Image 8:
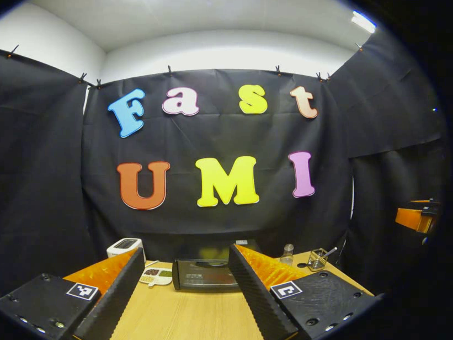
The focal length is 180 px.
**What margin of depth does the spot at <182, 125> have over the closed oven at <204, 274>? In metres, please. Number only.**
0.421

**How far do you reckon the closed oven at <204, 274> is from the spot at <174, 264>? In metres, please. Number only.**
0.122

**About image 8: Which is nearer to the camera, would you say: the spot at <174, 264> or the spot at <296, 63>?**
spot at <174, 264>

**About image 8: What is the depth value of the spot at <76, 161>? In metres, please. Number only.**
0.723

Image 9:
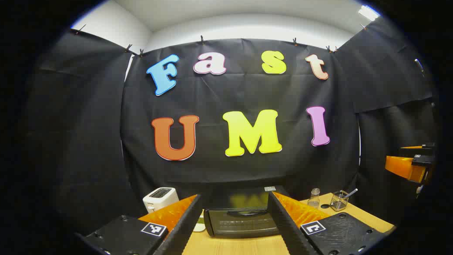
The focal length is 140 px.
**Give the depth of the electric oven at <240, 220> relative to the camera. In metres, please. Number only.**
0.381

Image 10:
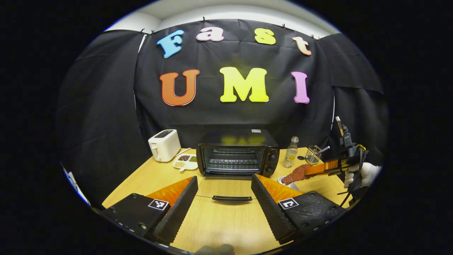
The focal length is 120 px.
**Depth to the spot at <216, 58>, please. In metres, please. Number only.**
0.653

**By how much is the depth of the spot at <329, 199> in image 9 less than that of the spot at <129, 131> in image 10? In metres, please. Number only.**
0.097

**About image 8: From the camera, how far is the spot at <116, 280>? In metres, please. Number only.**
0.070

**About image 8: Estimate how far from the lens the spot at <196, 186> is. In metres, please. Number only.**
0.921

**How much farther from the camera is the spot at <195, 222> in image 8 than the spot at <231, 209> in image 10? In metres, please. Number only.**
0.587

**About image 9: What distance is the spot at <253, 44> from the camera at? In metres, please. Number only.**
0.876

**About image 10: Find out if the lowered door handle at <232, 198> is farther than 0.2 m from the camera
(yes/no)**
Yes

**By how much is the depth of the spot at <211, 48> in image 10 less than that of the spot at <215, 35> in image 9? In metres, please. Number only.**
0.308

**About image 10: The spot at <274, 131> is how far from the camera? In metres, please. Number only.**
0.769

